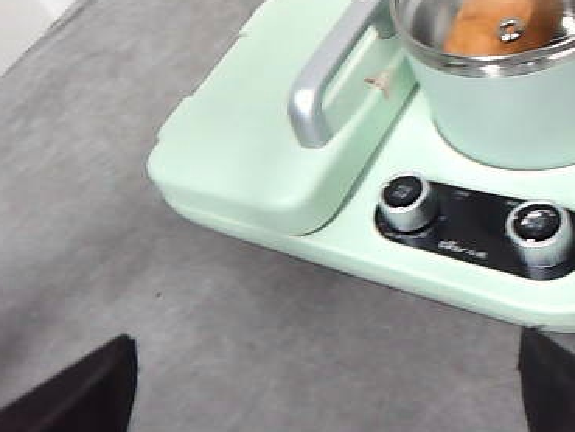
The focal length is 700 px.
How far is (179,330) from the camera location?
0.535m

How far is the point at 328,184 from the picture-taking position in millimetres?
452

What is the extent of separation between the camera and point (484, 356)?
41.8 cm

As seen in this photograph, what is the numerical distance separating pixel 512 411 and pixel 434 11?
238 millimetres

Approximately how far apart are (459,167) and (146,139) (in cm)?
36.7

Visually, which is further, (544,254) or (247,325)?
(247,325)

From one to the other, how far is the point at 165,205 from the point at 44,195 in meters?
0.164

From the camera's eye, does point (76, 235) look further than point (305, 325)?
Yes

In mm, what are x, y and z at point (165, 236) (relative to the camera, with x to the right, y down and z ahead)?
(-104, 18, 605)

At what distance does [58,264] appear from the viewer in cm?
64.4

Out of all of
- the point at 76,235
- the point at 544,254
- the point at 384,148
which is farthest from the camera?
the point at 76,235

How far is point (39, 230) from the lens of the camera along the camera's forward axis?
688 millimetres

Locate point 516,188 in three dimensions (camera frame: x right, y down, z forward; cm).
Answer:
(13.7, -1.6, 41.2)

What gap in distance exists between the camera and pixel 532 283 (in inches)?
14.59

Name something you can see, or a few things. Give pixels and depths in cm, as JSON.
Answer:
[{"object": "small steamer", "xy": [546, 98], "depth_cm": 36.7}]

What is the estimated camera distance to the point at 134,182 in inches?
26.41

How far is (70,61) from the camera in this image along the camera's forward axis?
879 millimetres

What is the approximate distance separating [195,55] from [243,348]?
387 mm
